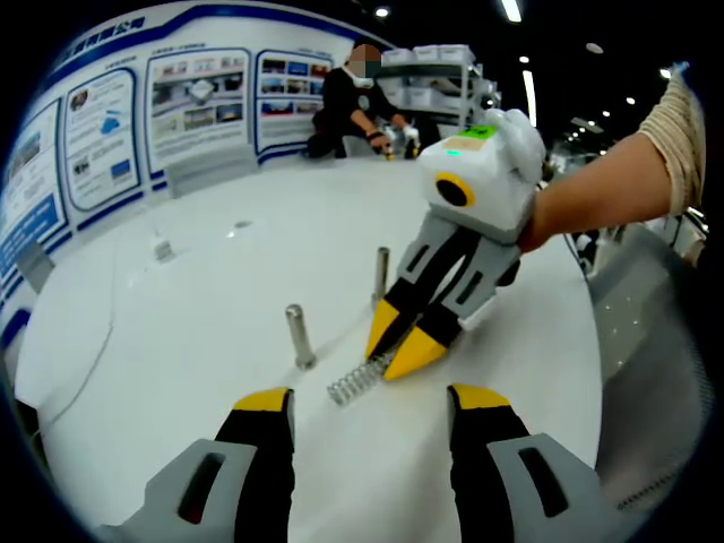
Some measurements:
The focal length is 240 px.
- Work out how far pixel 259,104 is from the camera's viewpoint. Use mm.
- 1596 mm
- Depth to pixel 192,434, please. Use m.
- 0.111 m
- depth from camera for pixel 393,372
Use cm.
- 16.0 cm
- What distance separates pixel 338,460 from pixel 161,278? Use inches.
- 13.4 in
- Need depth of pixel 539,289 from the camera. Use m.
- 0.274 m
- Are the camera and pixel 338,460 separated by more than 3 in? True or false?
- true
